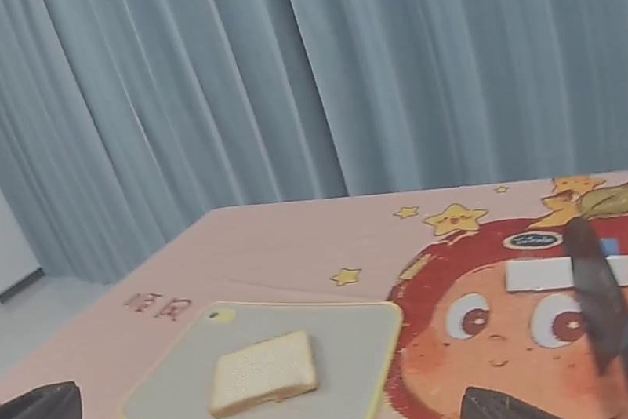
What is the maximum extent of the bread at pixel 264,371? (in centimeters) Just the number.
9.9
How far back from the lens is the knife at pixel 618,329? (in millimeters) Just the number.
211
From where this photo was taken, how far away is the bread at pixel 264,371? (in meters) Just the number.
0.355
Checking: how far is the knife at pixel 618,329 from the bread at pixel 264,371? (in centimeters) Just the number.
28.6
